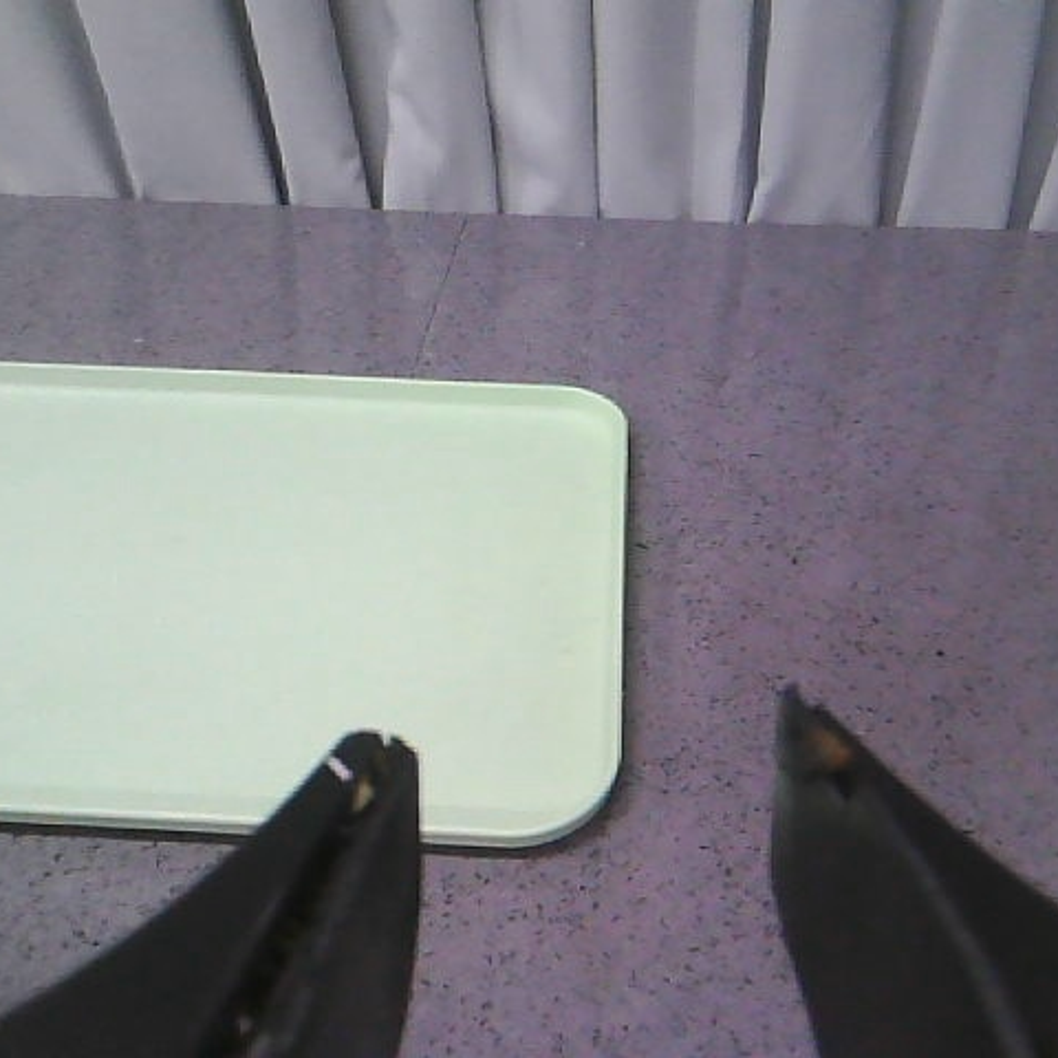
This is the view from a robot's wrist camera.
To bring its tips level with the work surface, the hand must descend 19.5 cm.
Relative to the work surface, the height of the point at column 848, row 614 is 0.0 cm.
